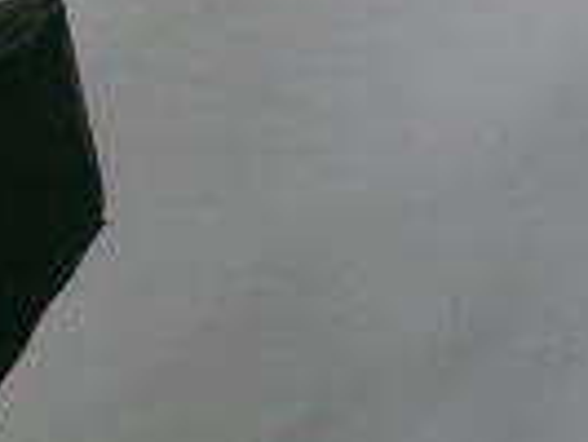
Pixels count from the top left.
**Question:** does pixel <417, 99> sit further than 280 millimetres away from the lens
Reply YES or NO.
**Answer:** NO

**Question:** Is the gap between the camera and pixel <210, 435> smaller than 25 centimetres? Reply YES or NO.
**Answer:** YES

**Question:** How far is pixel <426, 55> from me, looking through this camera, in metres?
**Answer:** Approx. 0.183 metres

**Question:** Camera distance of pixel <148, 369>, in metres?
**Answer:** Approx. 0.168 metres

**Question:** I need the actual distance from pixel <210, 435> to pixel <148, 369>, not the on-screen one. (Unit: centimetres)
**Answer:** Approx. 1.5 centimetres

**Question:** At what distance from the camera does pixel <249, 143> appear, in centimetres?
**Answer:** Approx. 18.0 centimetres

